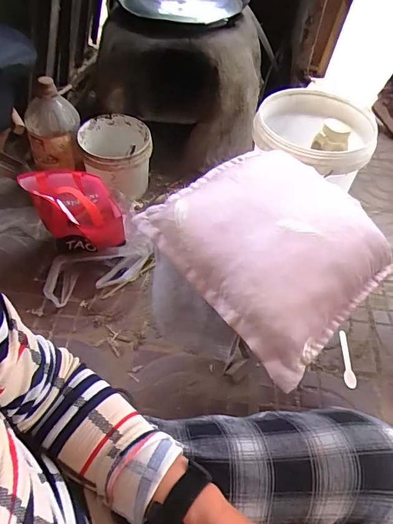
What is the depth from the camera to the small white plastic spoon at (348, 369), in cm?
105.3
